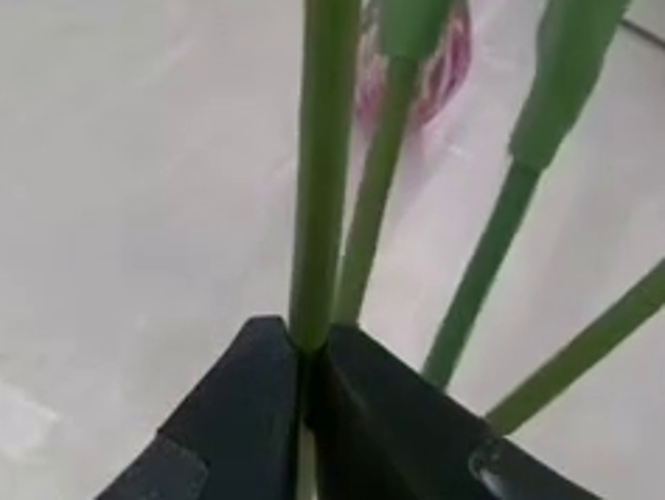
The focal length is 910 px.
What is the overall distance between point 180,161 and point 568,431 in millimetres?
188

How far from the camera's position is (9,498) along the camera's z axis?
25.5 cm

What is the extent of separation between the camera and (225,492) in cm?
6.5

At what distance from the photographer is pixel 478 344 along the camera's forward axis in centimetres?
36.1

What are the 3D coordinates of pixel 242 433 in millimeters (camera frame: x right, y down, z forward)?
(-8, 15, 75)

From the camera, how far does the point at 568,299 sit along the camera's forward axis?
0.397 meters

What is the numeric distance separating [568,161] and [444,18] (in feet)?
1.230

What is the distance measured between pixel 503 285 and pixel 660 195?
130 mm

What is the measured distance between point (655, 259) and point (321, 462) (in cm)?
37.2

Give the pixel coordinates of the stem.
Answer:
(329, 7)

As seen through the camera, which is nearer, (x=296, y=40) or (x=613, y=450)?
(x=613, y=450)

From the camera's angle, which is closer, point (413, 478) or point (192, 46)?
point (413, 478)

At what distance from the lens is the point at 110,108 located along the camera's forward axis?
1.320ft

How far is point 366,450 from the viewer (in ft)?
0.259

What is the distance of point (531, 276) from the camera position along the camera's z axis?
15.72 inches

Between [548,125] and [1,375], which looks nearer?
[548,125]

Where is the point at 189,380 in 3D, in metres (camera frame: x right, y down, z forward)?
(-0.049, 0.044, 0.306)

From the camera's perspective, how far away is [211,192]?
0.380 m
